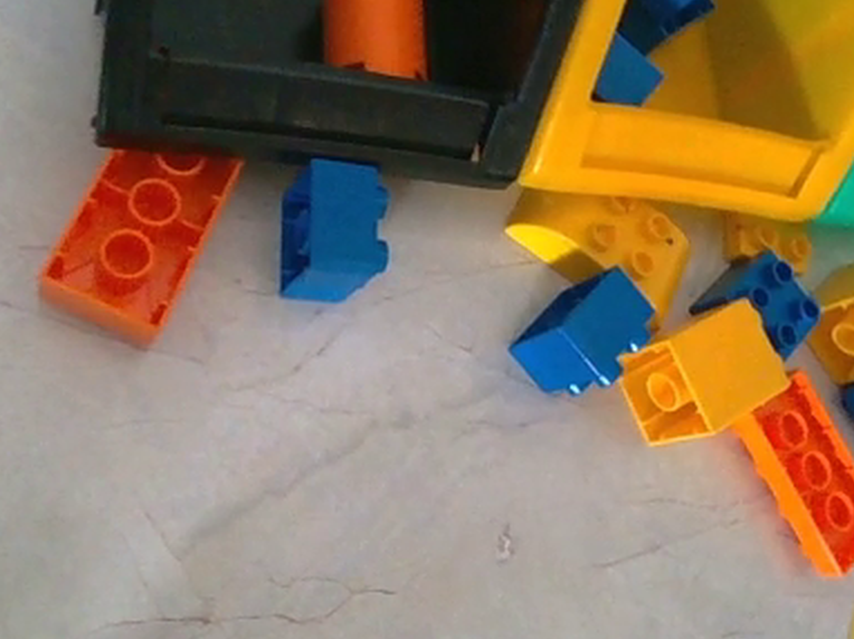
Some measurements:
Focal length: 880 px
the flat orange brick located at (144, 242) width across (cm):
3
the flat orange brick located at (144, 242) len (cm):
5
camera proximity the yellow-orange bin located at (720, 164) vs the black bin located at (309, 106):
black bin
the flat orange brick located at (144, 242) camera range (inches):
9
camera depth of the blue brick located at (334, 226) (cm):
23
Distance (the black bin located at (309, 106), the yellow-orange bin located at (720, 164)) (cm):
14
